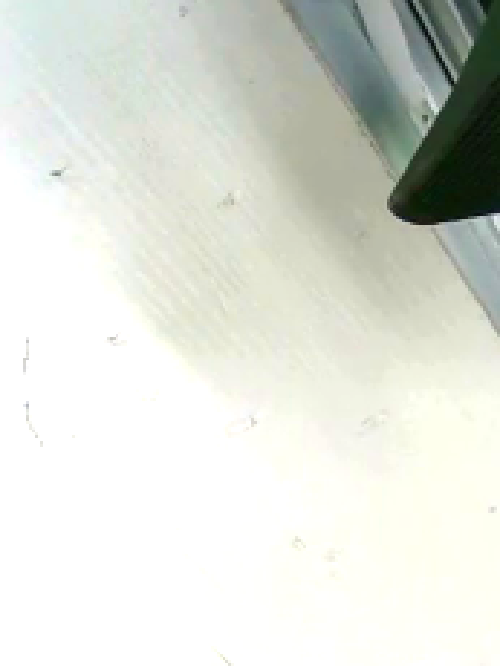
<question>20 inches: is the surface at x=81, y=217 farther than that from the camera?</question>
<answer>no</answer>
